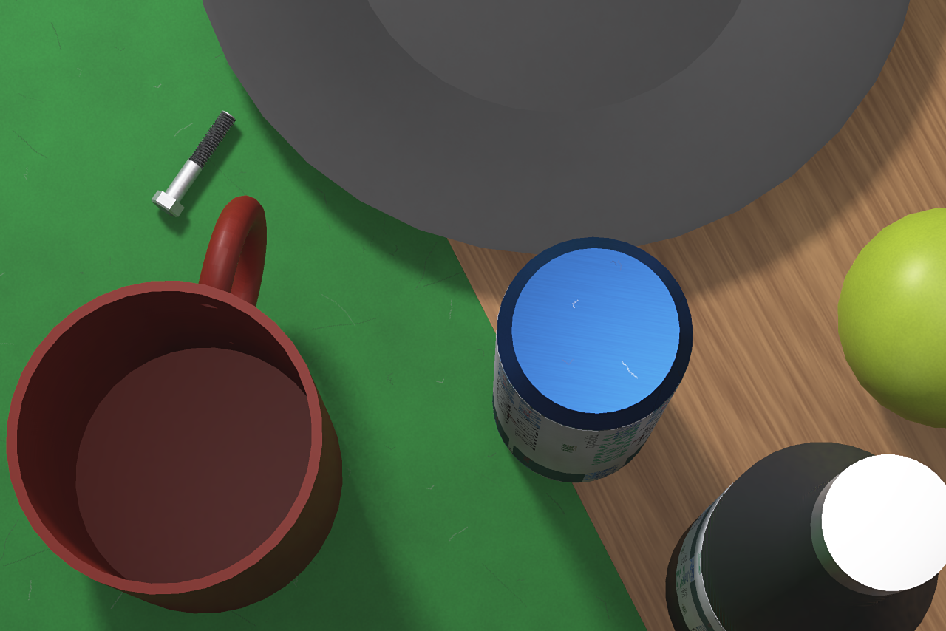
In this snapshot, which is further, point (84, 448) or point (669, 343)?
point (84, 448)

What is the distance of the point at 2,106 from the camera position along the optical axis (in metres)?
0.75

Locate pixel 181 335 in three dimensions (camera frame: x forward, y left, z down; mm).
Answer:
(704, 92, 6)

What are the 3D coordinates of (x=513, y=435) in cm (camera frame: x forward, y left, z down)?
(68.0, -1.2, 3.7)

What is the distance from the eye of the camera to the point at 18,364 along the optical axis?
2.402 feet

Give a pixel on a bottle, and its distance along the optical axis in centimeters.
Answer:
[814, 546], 50.5 centimeters

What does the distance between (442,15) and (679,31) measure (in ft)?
0.26

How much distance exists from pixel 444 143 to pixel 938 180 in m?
0.17

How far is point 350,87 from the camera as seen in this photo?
737 millimetres

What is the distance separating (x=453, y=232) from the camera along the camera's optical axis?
28.36 inches

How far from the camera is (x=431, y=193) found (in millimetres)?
726

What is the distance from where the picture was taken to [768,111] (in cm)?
73.3

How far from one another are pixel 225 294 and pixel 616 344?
116mm

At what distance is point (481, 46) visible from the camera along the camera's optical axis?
747 mm

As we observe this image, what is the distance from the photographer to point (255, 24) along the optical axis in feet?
2.42

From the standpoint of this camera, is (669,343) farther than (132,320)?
No

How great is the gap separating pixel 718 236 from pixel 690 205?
0.02 metres

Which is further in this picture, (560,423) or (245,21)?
(245,21)

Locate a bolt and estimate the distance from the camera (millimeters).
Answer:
[193,167], 737 millimeters
